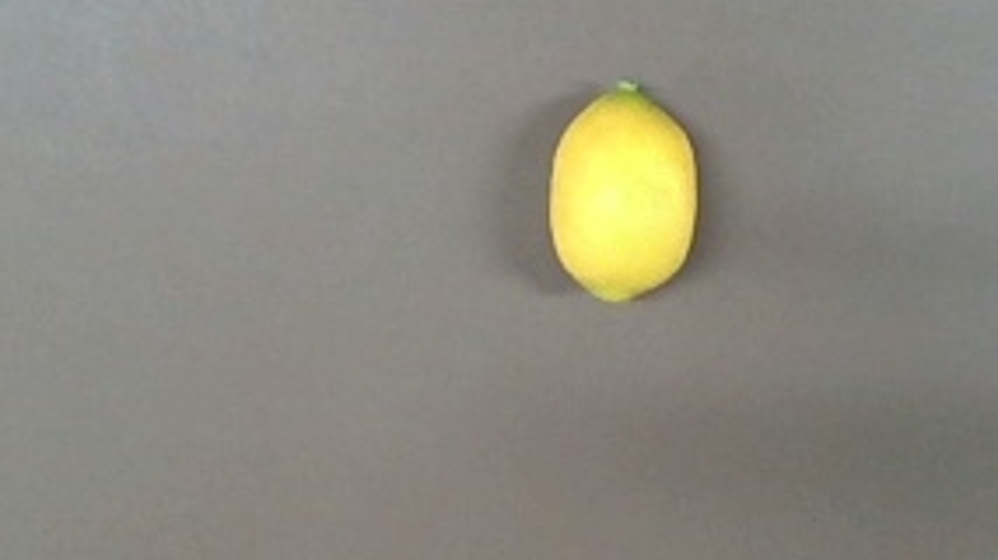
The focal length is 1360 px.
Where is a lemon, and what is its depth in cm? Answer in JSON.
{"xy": [625, 176], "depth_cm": 55.6}
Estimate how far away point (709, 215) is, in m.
0.615
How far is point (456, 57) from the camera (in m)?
0.609
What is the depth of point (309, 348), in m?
0.628
